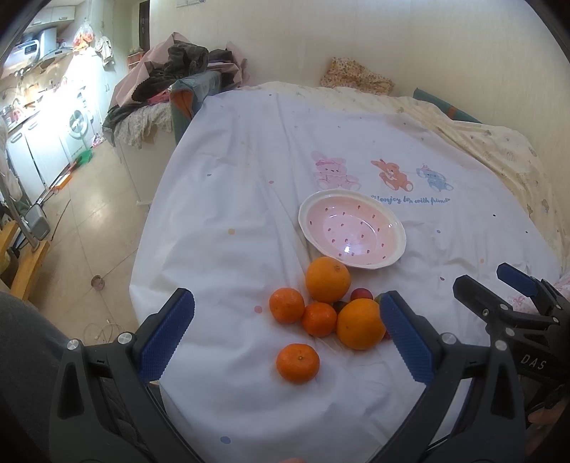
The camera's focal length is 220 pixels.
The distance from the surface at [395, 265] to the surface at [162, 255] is 372mm.
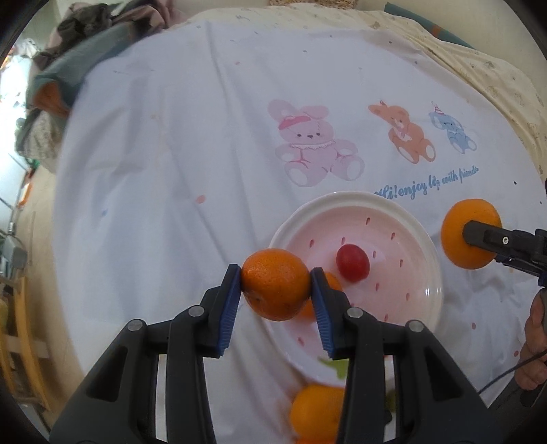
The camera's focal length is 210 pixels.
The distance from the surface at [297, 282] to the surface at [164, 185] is 191mm.
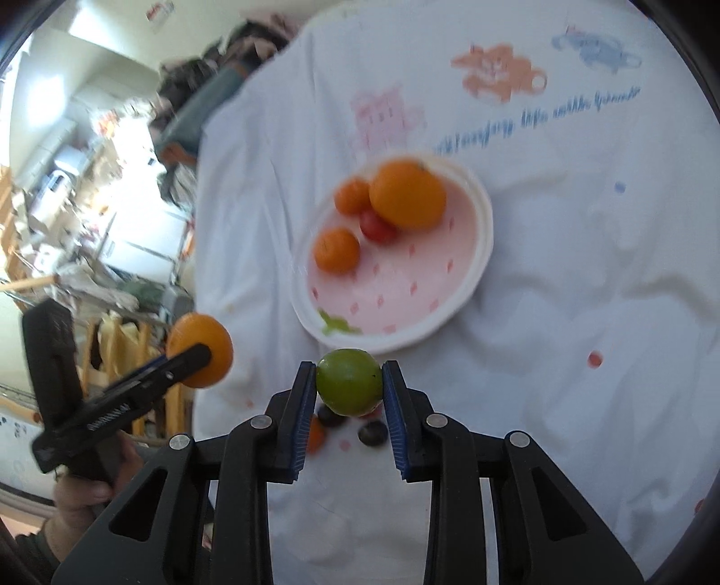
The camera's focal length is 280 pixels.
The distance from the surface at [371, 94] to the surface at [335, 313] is 328mm.
